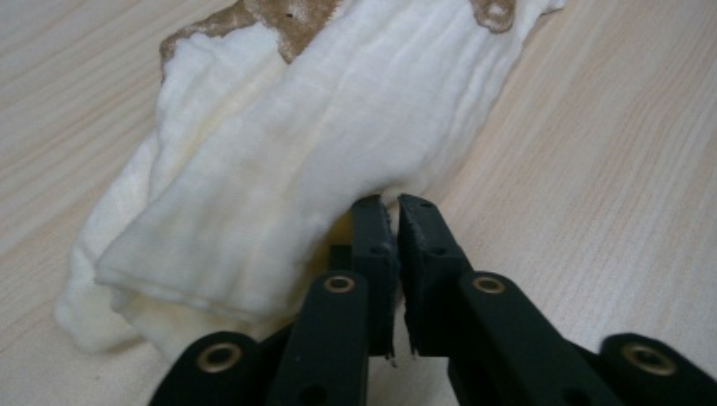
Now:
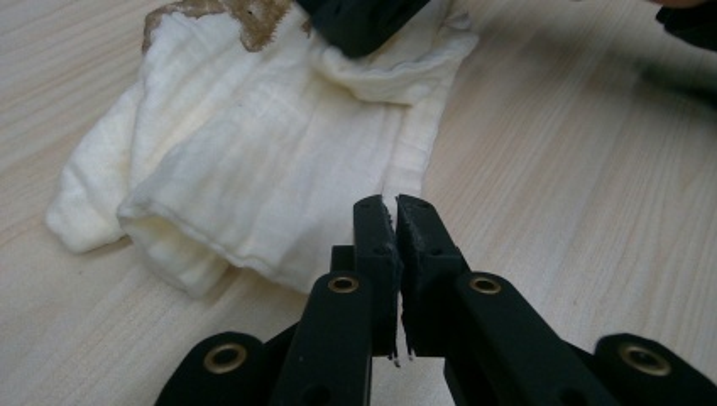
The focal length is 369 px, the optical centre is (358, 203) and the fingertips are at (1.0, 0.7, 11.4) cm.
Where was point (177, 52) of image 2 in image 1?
[194, 89]
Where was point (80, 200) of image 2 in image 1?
[91, 288]
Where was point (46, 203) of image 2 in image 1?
[57, 291]
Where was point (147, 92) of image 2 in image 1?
[161, 147]
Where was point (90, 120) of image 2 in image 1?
[107, 176]
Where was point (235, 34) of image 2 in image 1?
[272, 47]
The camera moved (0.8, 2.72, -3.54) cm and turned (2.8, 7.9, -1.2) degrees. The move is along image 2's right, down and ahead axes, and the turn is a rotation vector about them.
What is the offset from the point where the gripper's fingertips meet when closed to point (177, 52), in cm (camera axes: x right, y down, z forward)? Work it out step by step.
Match in image 1: (194, 89)
Lens distortion: small
Without the rotation = (194, 89) rotated by (-2.8, -7.9, 1.2) degrees = (134, 97)
Disparity in y = 97 - 52 = 45 px
Pixels from centre = 97 - 203 = -106 px
Depth = (focal length × move down - pixels from centre × move ahead) / disparity = (369 × 2.72 - (-106) × (-3.54)) / 45 = (1003.68 - 375.24) / 45 = 628.44 / 45 = 14.0 cm
Right of the camera = (x - centre x) × depth / focal length = (177 - 358) × 14.0 / 369 = -6.9 cm
Down from the camera = (y - centre y) × depth / focal length = (52 - 203) × 14.0 / 369 = -5.7 cm
From the fingertips = (right, down, depth) - fingertips = (-6.9, -5.7, 14.0) - (1.0, 0.7, 11.4) = (-7.9, -6.4, 2.6) cm
If I closed now, would that point be between the fingertips? no
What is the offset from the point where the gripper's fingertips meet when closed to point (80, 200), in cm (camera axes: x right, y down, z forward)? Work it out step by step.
Match in image 1: (91, 288)
Lens distortion: small
Without the rotation = (91, 288) rotated by (-2.8, -7.9, 1.2) degrees = (-2, 312)
Disparity in y = 312 - 200 = 112 px
Pixels from centre = 312 - 203 = 109 px
Depth = (focal length × move down - pixels from centre × move ahead) / disparity = (369 × 2.72 - 109 × (-3.54)) / 112 = (1003.68 - (-385.86)) / 112 = 1389.54 / 112 = 12.4 cm
Right of the camera ≈ -9.5 cm
Down from the camera ≈ -0.1 cm
From the fingertips = (right, down, depth) - fingertips = (-9.5, -0.1, 12.4) - (1.0, 0.7, 11.4) = (-10.5, -0.8, 1.0) cm
If I closed now, would that point be between the fingertips? no
